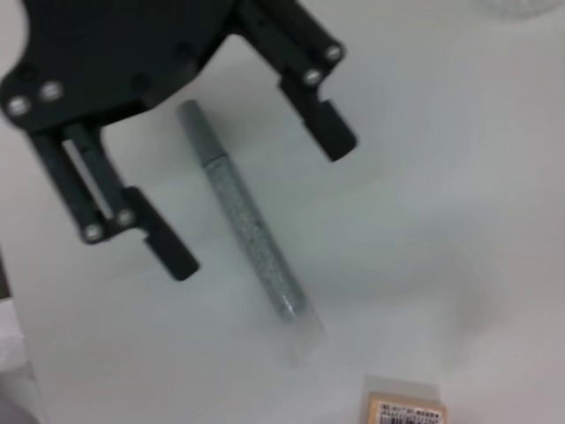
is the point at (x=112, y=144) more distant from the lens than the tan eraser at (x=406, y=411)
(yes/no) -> yes
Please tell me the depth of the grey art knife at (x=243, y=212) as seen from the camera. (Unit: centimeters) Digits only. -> 24.2
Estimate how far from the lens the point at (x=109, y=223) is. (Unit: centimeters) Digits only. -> 15.2
